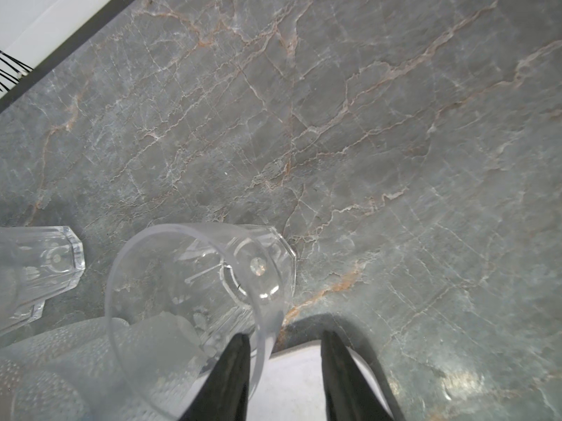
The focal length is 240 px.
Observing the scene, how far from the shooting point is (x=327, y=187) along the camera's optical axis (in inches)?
6.60

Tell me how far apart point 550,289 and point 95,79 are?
38.5cm

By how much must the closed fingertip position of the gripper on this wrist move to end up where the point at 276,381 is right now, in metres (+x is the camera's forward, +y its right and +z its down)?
(0.090, -0.004, 0.075)

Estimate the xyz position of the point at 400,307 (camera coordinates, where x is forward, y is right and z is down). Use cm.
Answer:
(15.7, 7.9, 6.1)

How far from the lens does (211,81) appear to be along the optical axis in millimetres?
192

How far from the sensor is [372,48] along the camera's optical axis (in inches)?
6.03

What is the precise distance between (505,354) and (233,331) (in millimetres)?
174

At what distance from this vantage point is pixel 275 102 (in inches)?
6.93

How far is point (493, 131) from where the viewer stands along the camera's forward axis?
13.5 centimetres

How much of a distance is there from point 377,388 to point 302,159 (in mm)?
151

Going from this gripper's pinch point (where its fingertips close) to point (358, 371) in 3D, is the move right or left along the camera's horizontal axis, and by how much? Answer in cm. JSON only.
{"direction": "right", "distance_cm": 2.3}

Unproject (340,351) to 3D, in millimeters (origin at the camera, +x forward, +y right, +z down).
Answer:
(80, 20, 45)

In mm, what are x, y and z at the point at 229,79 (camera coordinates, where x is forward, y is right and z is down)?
(187, -41, -97)

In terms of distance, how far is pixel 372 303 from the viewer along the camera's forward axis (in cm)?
16.2

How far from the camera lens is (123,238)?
0.767 feet

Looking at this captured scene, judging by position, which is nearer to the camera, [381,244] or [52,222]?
[381,244]

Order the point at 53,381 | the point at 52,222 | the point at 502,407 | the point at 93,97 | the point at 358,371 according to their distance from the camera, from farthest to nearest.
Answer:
the point at 52,222 → the point at 93,97 → the point at 502,407 → the point at 53,381 → the point at 358,371

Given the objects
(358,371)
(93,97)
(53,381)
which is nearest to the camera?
(358,371)

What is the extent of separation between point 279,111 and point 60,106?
0.806 feet

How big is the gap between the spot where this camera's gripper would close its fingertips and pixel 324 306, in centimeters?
8.6

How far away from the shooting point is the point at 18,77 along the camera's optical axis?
29.7cm

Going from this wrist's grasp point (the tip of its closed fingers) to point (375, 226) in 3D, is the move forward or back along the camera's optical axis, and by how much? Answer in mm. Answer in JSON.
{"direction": "forward", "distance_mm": 64}

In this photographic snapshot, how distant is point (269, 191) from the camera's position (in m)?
0.182

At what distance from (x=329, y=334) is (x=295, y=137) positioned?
0.412ft

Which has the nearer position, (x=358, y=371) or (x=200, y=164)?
(x=358, y=371)

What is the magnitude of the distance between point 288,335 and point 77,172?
0.855 ft
